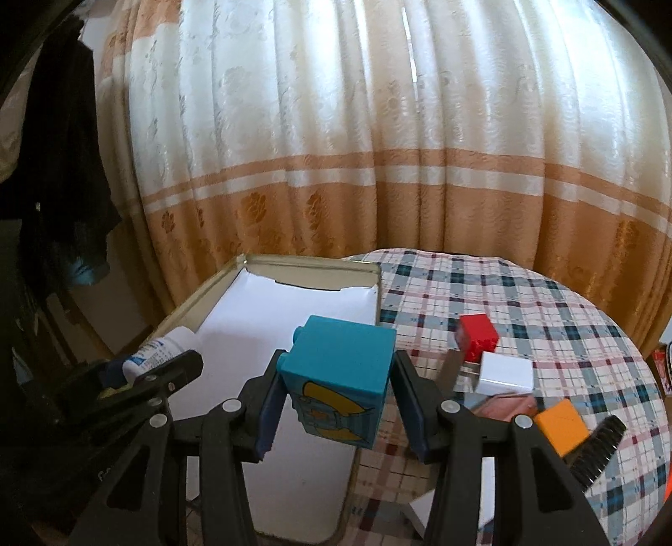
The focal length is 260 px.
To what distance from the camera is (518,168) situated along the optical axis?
1.033 ft

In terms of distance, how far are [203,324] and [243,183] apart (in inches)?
16.56

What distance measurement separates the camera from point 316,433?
0.12m

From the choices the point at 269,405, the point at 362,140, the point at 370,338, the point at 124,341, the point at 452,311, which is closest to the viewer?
the point at 269,405

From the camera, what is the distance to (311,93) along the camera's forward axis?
1.391 ft

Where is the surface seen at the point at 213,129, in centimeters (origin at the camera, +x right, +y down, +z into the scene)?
(-32.7, -42.0, 52.4)

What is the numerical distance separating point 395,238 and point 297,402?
0.45m

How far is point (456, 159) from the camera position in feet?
1.20

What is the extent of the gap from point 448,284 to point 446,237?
0.14m

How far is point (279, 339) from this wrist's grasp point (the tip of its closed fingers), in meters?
0.14

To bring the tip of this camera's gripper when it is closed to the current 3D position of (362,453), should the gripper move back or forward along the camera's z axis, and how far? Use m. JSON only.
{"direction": "forward", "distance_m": 0.031}

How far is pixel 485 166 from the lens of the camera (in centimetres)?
35.4

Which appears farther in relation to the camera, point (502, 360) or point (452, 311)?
point (452, 311)

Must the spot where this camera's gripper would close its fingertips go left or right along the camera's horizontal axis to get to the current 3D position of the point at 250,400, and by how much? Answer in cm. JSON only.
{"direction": "left", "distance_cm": 3.2}

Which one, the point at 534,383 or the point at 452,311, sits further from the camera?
the point at 452,311

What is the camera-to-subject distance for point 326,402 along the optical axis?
93mm

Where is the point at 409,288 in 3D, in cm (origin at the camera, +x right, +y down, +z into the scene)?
(9.7, -0.1, 34.3)

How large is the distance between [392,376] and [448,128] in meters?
0.43

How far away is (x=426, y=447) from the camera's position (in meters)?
0.06

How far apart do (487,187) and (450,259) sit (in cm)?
15.3

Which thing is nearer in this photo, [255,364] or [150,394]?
[150,394]

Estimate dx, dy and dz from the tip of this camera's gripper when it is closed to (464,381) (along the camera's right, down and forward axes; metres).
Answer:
(0.113, 0.047, 0.074)

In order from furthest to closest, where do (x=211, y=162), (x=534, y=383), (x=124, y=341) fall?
(x=124, y=341)
(x=211, y=162)
(x=534, y=383)

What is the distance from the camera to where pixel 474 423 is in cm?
6.3

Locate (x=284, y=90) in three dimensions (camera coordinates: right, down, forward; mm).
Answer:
(-105, -385, 381)

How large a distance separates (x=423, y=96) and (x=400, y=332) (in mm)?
389

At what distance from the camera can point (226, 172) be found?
53.3 centimetres
